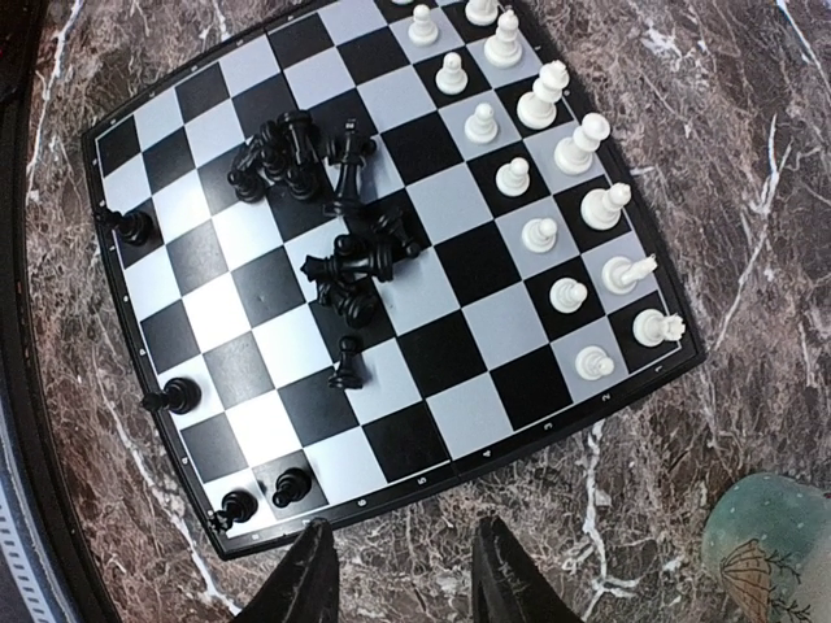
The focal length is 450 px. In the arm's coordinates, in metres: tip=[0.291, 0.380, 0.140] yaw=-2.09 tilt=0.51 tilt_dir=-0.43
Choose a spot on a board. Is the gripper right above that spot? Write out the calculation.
Board: pixel (474, 386)
Going straight down, the gripper lands at: (417, 438)
Error right in the picture ~ 0.026 m
Error up in the picture ~ 0.024 m
Picture right, in the arm's axes = (cos(yaw), sin(yaw)) = (cos(-2.09), sin(-2.09)) = (-0.496, -0.868)
Picture up, in the arm's axes = (-sin(yaw), cos(yaw)) = (0.868, -0.496)
Move = error right * picture right + error up * picture up = 0.026 * (-0.496, -0.868) + 0.024 * (0.868, -0.496) = (0.008, -0.034) m
Target = tip + move = (0.291, 0.380) + (0.008, -0.034) = (0.299, 0.346) m
Length of the move = sqrt(0.008**2 + (-0.034)**2) = 0.035 m
Lined up (within 0.02 m)? 0.035 >= 0.02, so no
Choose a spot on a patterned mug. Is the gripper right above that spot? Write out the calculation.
Patterned mug: pixel (743, 539)
Going straight down, the gripper lands at: (417, 438)
Error right in the picture ~ 0.171 m
Error up in the picture ~ -0.063 m
Picture right, in the arm's axes = (cos(yaw), sin(yaw)) = (cos(-2.09), sin(-2.09)) = (-0.496, -0.868)
Picture up, in the arm's axes = (-sin(yaw), cos(yaw)) = (0.868, -0.496)
Move = error right * picture right + error up * picture up = 0.171 * (-0.496, -0.868) + (-0.063) * (0.868, -0.496) = (-0.140, -0.117) m
Target = tip + move = (0.291, 0.380) + (-0.140, -0.117) = (0.151, 0.263) m
Length of the move = sqrt((-0.140)**2 + (-0.117)**2) = 0.182 m
Lined up (within 0.02 m)? 0.182 >= 0.02, so no
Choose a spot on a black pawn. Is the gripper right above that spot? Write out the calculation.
Black pawn: pixel (292, 486)
Going straight down, the gripper lands at: (417, 438)
Error right in the picture ~ -0.060 m
Error up in the picture ~ -0.024 m
Picture right, in the arm's axes = (cos(yaw), sin(yaw)) = (cos(-2.09), sin(-2.09)) = (-0.496, -0.868)
Picture up, in the arm's axes = (-sin(yaw), cos(yaw)) = (0.868, -0.496)
Move = error right * picture right + error up * picture up = -0.060 * (-0.496, -0.868) + (-0.024) * (0.868, -0.496) = (0.009, 0.064) m
Target = tip + move = (0.291, 0.380) + (0.009, 0.064) = (0.300, 0.444) m
Length of the move = sqrt(0.009**2 + 0.064**2) = 0.065 m
Lined up (within 0.02 m)? 0.065 >= 0.02, so no
